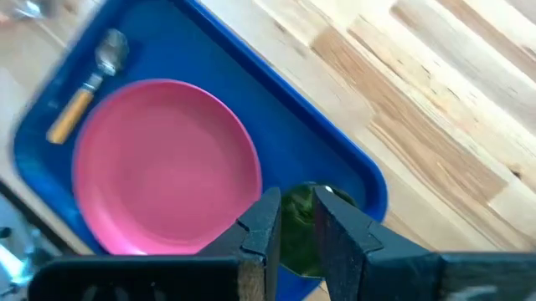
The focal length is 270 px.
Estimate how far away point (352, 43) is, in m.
0.333
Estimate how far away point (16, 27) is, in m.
0.399
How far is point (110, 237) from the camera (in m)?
0.365
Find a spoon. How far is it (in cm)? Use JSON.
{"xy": [112, 50], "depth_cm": 36.4}
